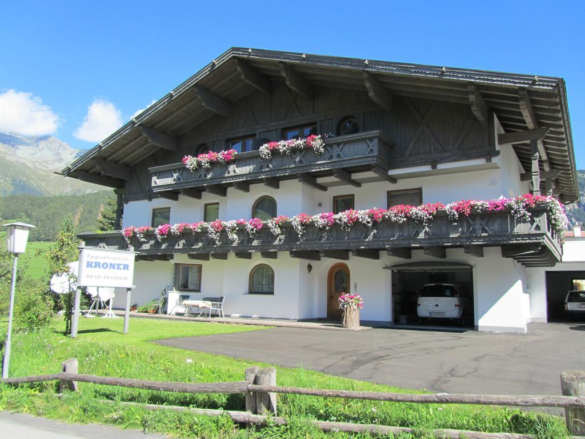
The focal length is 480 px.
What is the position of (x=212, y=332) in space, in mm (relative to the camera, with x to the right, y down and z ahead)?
(-2480, 3503, 14875)

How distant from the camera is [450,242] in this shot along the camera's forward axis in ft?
52.0

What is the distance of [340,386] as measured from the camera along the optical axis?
693 cm

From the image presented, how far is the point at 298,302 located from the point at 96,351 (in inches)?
433

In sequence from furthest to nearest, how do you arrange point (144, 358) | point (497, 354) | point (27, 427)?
point (497, 354) > point (144, 358) > point (27, 427)

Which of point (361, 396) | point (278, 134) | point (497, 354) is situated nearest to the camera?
point (361, 396)

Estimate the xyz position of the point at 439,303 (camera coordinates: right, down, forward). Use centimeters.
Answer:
(556, 317, 1827)

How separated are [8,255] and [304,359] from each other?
20.4 m

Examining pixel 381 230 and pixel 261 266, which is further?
pixel 261 266

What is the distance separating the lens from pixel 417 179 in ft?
62.3

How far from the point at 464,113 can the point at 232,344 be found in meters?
11.8

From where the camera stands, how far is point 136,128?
78.2ft

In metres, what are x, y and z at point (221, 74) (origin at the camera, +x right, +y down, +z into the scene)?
(-3.20, -6.54, 21.66)

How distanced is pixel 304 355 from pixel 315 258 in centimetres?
1005

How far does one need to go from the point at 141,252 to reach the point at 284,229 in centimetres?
827

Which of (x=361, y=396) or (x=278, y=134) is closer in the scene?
(x=361, y=396)

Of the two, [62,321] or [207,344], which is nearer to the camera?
[207,344]

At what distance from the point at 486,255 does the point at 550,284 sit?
1434cm

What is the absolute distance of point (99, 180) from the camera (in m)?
27.1

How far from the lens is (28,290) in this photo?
12766mm

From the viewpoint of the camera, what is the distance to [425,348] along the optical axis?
12023 mm

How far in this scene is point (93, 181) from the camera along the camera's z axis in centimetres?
2669

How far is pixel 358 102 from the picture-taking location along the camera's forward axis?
19953 mm
